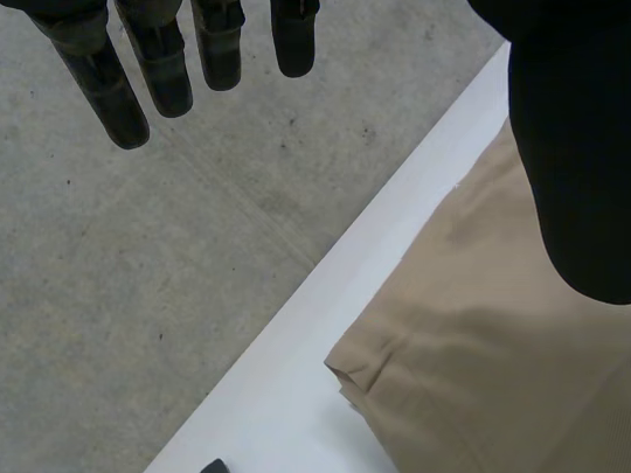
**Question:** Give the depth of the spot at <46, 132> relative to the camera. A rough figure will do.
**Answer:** 0.57 metres.

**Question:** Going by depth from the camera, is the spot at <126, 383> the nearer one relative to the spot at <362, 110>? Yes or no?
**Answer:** Yes.

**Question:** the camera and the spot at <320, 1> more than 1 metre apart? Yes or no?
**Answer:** No.

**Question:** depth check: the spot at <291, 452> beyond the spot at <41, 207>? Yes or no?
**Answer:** No.

